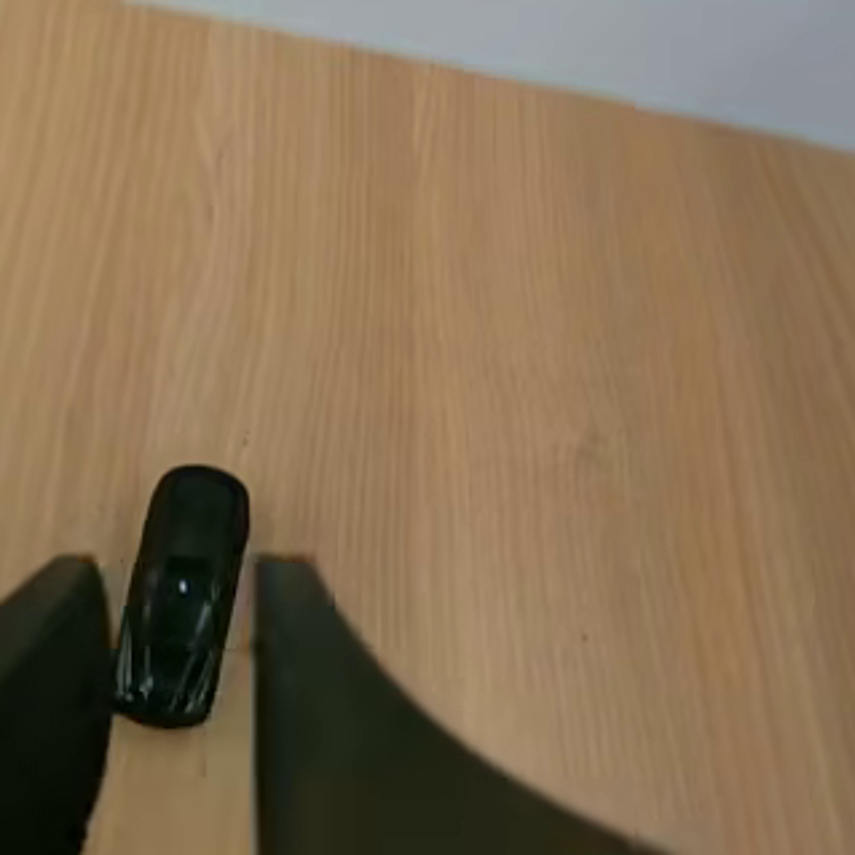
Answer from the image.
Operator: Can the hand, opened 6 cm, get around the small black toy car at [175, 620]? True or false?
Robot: true
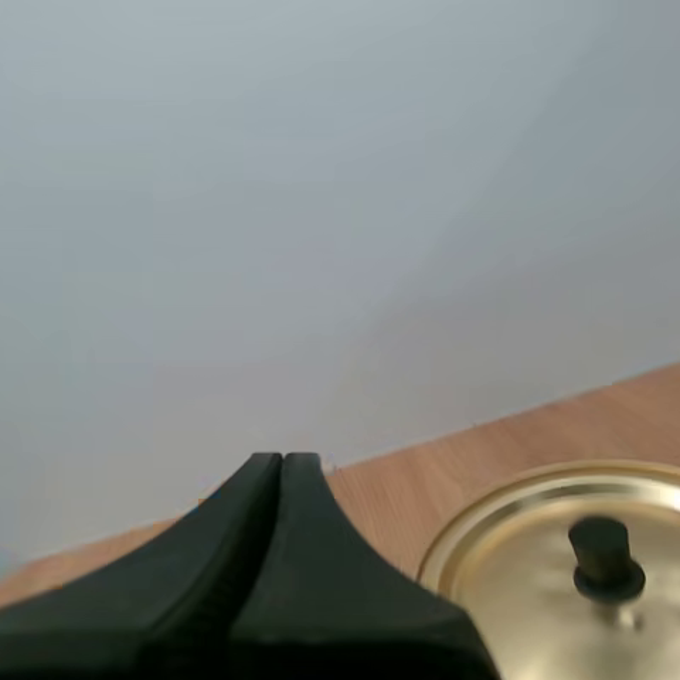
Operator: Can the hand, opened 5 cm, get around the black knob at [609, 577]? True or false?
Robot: true
